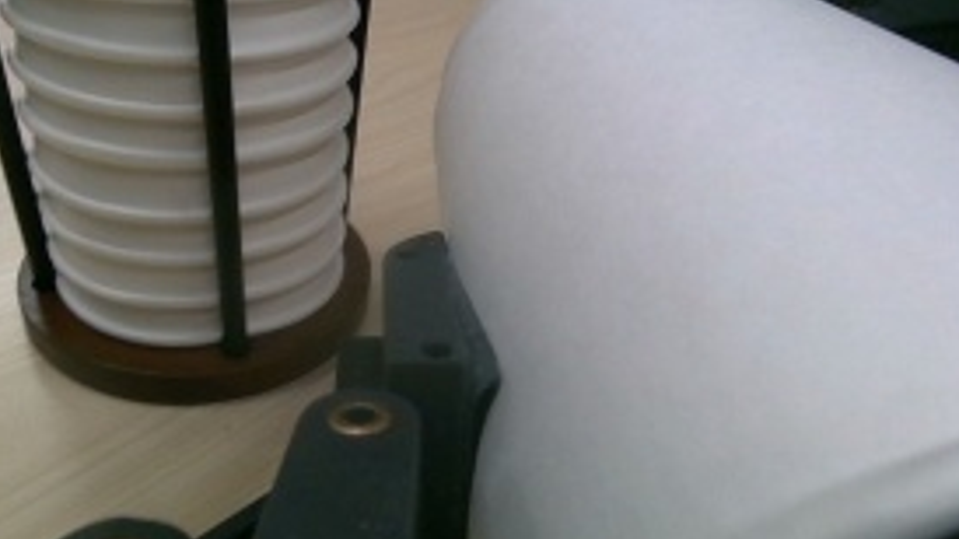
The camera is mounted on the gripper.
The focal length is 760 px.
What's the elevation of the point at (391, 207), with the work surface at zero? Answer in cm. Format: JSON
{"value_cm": 0.0}
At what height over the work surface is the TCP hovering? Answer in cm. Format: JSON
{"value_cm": 8.3}
